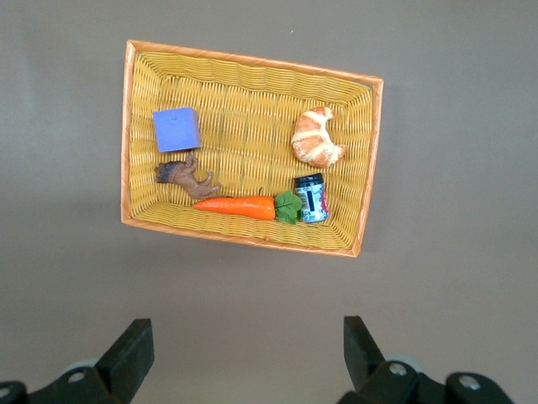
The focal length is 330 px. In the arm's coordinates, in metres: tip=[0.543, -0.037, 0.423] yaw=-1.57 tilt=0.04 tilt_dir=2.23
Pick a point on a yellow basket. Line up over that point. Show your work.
Yellow basket: pixel (252, 63)
Going straight down, the gripper lands at: (269, 207)
Offset right in the image ≈ -0.021 m
Offset up in the image ≈ 0.219 m
Image right, in the arm's axes = (cos(yaw), sin(yaw)) = (cos(-1.57), sin(-1.57)) = (0.001, -1.000)
Image up, in the arm's axes = (-sin(yaw), cos(yaw)) = (1.000, 0.001)
Move = offset right × image right + offset up × image up = -0.021 × (0.001, -1.000) + 0.219 × (1.000, 0.001) = (0.219, 0.021) m
New position = tip + move = (0.543, -0.037) + (0.219, 0.021) = (0.762, -0.016) m
Length of the move = √(0.219² + 0.021²) = 0.220 m
Already lined up (within 0.02 m)? 0.220 ≥ 0.02, so no
